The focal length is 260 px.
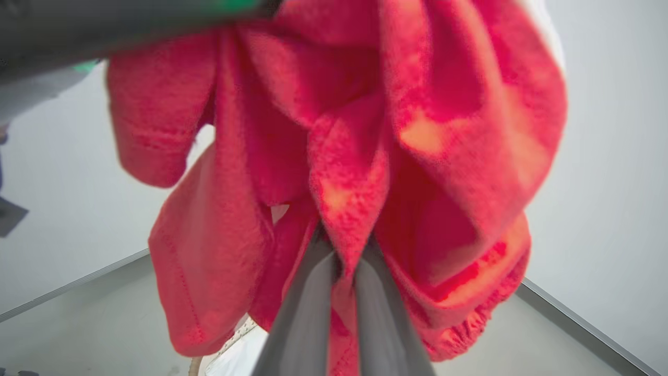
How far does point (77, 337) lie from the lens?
427mm

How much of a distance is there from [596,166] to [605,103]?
0.101m

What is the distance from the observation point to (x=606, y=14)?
0.320m

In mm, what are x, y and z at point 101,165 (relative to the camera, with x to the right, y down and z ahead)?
(-373, -35, 398)

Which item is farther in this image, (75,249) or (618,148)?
(75,249)

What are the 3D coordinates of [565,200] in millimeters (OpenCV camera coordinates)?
(415, 24, 445)

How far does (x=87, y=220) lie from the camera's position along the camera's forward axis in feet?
1.364

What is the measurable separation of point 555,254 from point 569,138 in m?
0.231

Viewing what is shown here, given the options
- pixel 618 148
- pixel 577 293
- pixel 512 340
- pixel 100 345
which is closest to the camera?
pixel 618 148

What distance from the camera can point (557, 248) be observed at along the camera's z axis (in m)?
0.481

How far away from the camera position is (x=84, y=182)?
39.2cm

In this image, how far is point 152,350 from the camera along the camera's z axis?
0.435m

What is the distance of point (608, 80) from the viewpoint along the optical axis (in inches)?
13.71

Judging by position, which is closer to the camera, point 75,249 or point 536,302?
point 75,249

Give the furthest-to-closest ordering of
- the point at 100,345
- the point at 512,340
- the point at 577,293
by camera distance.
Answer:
the point at 512,340 → the point at 577,293 → the point at 100,345

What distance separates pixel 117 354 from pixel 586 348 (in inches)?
37.43

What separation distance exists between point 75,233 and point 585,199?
2.858ft

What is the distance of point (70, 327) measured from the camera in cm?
43.8

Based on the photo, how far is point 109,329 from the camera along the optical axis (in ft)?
1.474

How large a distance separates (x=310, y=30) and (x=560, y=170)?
0.546 metres

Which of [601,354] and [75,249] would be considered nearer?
[75,249]

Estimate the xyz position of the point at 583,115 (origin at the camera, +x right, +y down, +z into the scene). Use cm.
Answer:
(39.3, -11.3, 38.7)

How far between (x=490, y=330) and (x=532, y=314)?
5.50 inches
